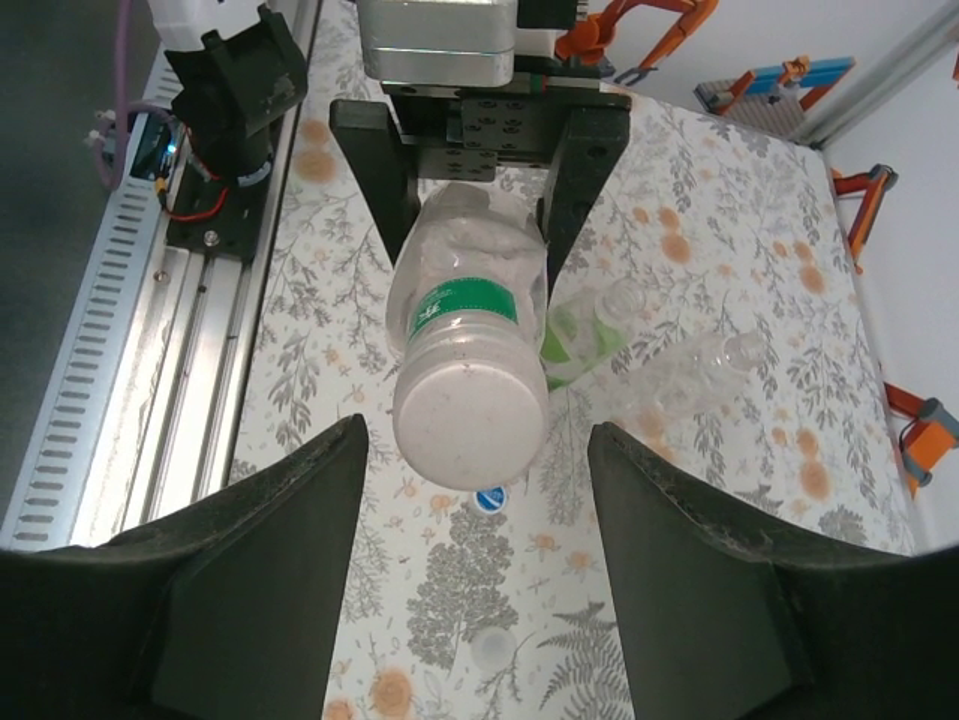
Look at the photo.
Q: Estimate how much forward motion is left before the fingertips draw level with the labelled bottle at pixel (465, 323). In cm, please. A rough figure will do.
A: Approx. 3 cm.
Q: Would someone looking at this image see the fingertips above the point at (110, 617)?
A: Yes.
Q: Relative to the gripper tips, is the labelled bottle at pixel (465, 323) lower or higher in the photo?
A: Higher.
